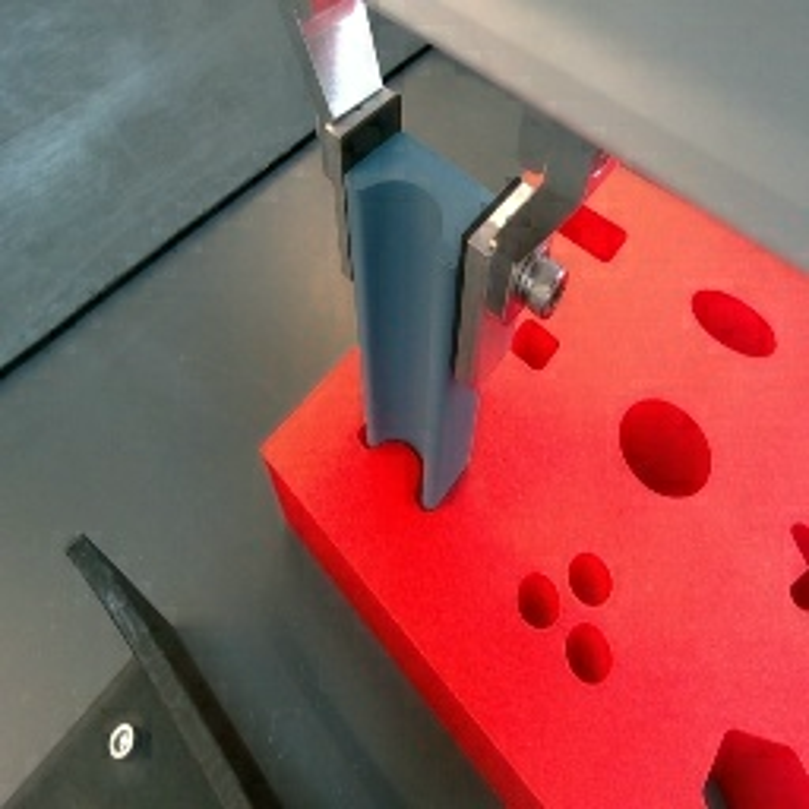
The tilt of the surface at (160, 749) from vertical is 88°.
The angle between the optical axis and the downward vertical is 36°.
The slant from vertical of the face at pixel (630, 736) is 89°.
